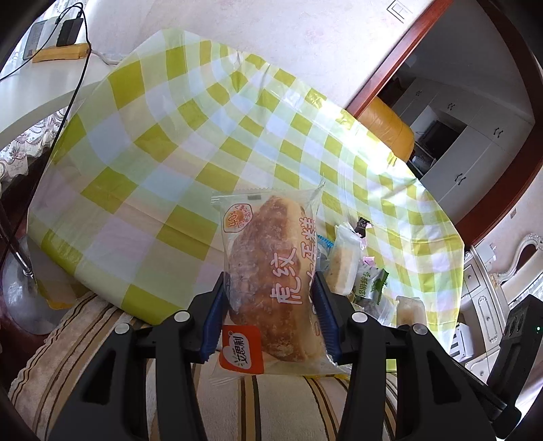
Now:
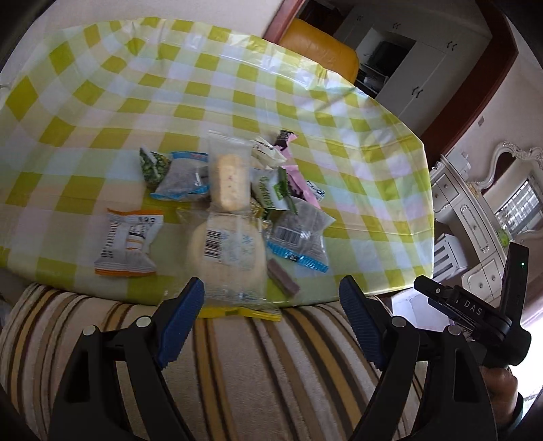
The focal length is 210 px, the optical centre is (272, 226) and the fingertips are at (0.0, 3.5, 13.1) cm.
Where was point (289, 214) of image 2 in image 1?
[371, 302]
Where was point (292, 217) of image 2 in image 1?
[373, 306]
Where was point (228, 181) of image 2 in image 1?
[344, 271]
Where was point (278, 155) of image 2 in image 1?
[359, 243]
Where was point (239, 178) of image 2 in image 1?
[351, 270]
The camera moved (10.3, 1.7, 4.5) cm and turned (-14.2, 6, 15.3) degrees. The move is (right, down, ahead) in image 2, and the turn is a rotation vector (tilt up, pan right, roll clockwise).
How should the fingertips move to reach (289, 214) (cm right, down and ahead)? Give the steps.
In image 1: (371, 302)
Lens distortion: too large to triangulate
Depth by eye ≈ 23.1 cm
Right of the camera = (x - centre x) * depth / focal length = (289 - 272) * 23.1 / 210 = 1.9 cm
Down from the camera = (y - centre y) * depth / focal length = (214 - 226) * 23.1 / 210 = -1.3 cm
From the fingertips = (right, down, depth) - fingertips = (1.9, -1.3, 23.1) - (0.0, 3.5, 13.1) = (1.9, -4.8, 10.0) cm
Would the fingertips close on that exact spot? no
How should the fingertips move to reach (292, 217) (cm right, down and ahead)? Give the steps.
In image 1: (373, 306)
Lens distortion: too large to triangulate
Depth by eye ≈ 22.8 cm
Right of the camera = (x - centre x) * depth / focal length = (292 - 272) * 22.8 / 210 = 2.2 cm
Down from the camera = (y - centre y) * depth / focal length = (217 - 226) * 22.8 / 210 = -1.0 cm
From the fingertips = (right, down, depth) - fingertips = (2.2, -1.0, 22.8) - (0.0, 3.5, 13.1) = (2.2, -4.5, 9.7) cm
Would the fingertips close on that exact spot? no
